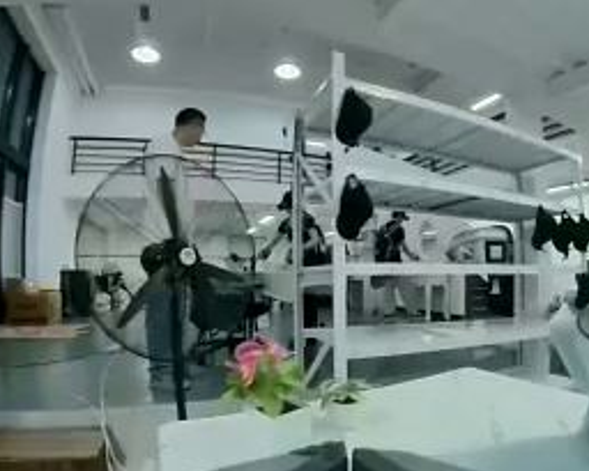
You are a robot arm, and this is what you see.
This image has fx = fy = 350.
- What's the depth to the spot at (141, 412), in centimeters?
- Its depth is about 165 cm.
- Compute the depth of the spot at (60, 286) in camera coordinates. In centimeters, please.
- I'd say 555 cm.
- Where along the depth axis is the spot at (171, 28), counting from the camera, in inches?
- 216 in from the camera.
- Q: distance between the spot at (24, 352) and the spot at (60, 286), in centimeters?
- Roughly 323 cm.
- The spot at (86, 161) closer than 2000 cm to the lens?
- yes
